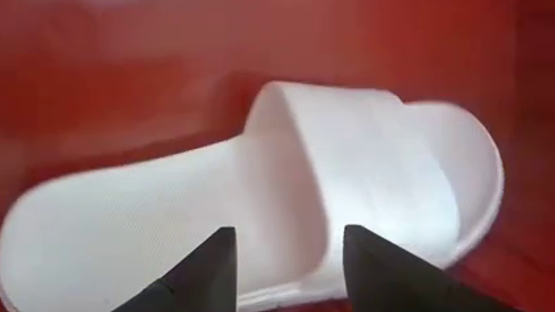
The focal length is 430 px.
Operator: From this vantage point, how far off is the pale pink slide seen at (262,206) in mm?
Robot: Close to 209 mm.
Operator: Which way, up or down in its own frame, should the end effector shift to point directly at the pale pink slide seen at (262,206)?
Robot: In the gripper frame, pointing straight at the pale pink slide seen at (262,206) requires the gripper to move down.
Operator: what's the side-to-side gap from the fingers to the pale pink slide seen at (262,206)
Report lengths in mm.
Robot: For the pale pink slide seen at (262,206): 5 mm to the left.
